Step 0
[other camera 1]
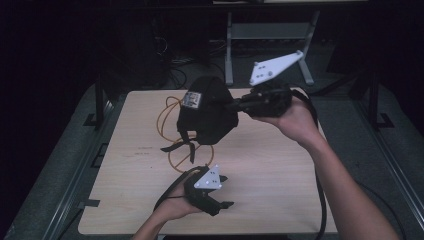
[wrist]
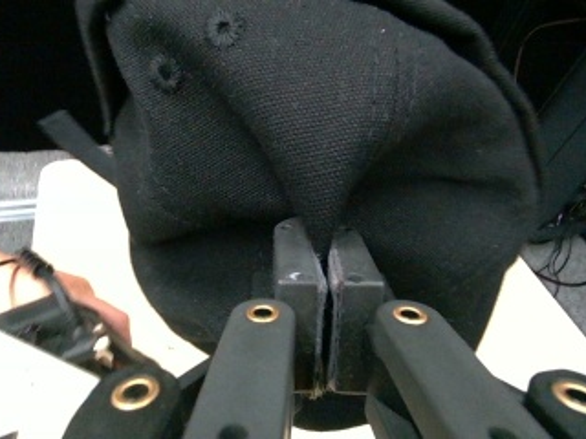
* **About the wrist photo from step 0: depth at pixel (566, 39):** 121.4cm
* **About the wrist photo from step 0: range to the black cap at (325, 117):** 8.2cm
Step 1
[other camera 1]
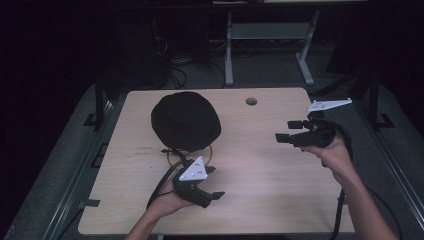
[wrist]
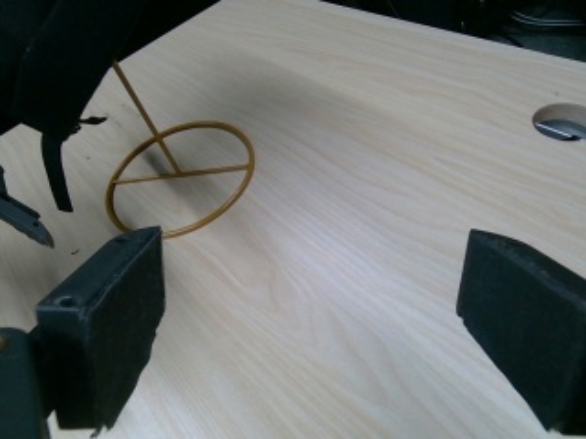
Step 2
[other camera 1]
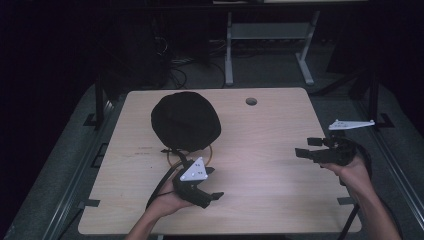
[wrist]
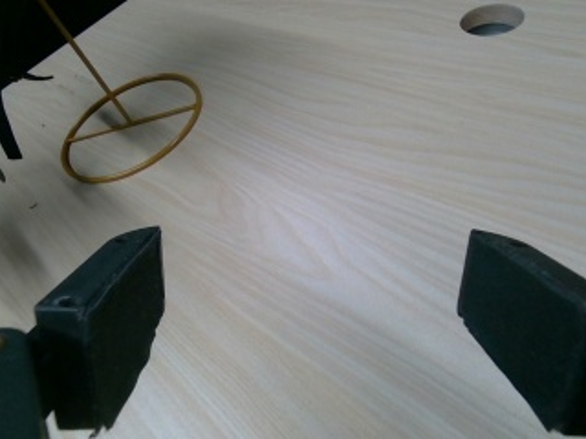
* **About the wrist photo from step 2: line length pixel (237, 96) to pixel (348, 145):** 14.1cm
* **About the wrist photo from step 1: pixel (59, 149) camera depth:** 29.0cm
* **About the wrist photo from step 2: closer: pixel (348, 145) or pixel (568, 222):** pixel (568, 222)
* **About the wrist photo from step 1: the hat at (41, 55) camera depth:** 19.2cm
